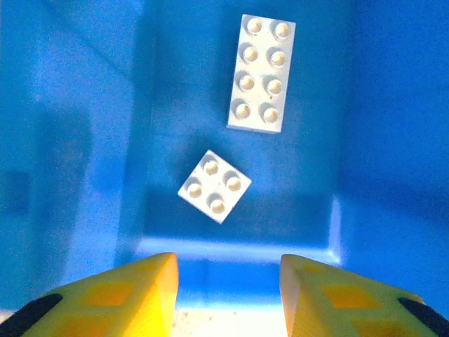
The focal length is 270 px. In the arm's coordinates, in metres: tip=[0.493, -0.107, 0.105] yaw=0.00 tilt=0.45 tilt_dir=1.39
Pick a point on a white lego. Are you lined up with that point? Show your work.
White lego: at (214, 187)
Where the gripper would land: (219, 222)
Gap right in the image: about -0.003 m
Gap up in the image: about 0.020 m
Image right, in the arm's axes = (cos(yaw), sin(yaw)) = (cos(0.00), sin(0.00)) = (1.000, 0.000)
Image up, in the arm's axes = (-sin(yaw), cos(yaw)) = (0.000, 1.000)
Move = gap right * image right + gap up * image up = -0.003 * (1.000, 0.000) + 0.020 * (0.000, 1.000) = (-0.003, 0.020) m
Target = tip + move = (0.493, -0.107) + (-0.003, 0.020) = (0.490, -0.087) m
Distance to move = sqrt((-0.003)^2 + 0.020^2) = 0.02022 m
Lined up (within 0.02 m)? 0.02022 >= 0.02, so no
